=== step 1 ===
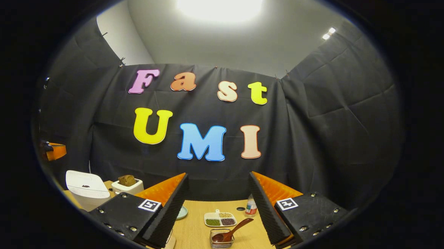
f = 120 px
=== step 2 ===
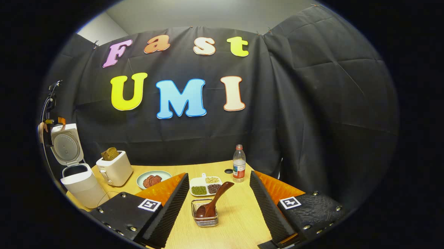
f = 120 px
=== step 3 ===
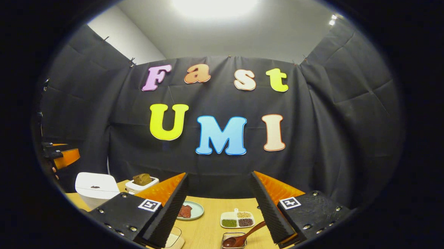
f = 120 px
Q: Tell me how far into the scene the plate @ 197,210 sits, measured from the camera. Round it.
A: 49 cm.
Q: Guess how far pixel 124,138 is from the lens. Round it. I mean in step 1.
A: 77 cm.
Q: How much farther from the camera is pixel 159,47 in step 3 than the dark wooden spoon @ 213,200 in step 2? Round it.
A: 182 cm.
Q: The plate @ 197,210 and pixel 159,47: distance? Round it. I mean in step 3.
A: 346 cm.
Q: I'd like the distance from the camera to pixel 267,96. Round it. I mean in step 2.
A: 91 cm.
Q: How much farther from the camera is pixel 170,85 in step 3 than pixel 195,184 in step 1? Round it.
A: 15 cm.
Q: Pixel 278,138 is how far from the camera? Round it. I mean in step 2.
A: 87 cm.
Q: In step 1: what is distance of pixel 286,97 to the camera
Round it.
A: 110 cm.
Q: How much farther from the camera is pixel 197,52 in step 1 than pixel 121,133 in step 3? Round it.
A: 149 cm.
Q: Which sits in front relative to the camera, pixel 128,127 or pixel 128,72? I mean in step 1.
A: Pixel 128,127.
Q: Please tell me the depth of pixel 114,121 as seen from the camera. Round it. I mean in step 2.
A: 67 cm.
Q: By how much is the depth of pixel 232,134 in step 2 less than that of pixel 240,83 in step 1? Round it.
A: 25 cm.
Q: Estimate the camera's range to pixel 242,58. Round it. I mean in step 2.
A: 94 cm.
